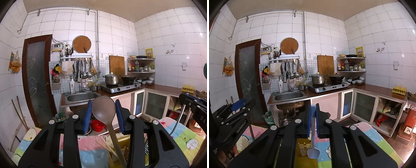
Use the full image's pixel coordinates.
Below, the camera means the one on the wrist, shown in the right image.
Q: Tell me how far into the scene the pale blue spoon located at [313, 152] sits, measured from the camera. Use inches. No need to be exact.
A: I'd estimate 4 in.
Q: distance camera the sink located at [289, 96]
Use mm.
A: I'd estimate 1203 mm.
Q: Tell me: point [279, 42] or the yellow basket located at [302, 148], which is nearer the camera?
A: The nearer one is the yellow basket located at [302, 148].
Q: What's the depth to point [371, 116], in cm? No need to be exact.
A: 104 cm, roughly.
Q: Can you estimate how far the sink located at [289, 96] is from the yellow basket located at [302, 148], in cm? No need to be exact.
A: ~102 cm
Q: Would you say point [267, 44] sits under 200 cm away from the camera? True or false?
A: True
